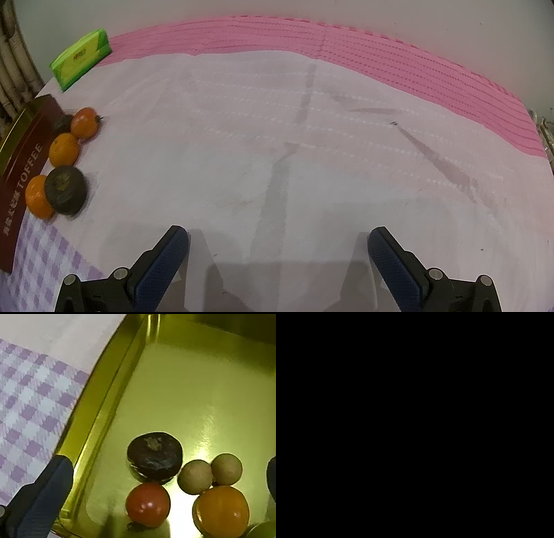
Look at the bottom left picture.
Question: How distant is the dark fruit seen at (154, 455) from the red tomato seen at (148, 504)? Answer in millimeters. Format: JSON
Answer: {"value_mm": 33}

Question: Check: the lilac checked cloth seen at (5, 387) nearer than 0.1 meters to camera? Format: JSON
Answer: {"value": false}

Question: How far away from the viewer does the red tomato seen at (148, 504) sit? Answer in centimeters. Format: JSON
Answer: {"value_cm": 16.2}

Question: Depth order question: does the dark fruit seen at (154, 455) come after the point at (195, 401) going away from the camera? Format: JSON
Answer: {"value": false}

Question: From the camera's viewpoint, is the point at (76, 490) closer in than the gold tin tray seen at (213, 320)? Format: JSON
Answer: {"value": true}

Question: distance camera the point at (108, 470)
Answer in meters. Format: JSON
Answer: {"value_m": 0.199}

